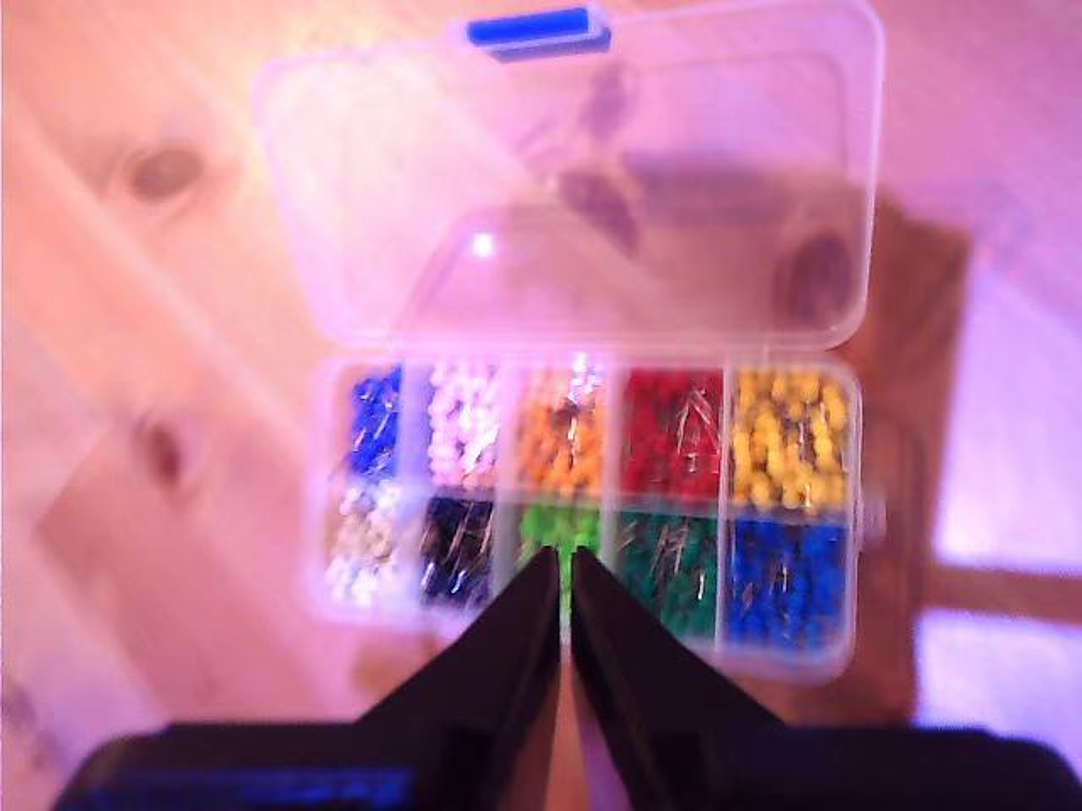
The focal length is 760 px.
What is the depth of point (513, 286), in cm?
19.3
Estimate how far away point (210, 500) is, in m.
0.219
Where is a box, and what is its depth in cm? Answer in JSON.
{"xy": [568, 237], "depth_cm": 18.9}
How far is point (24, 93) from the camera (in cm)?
24.8
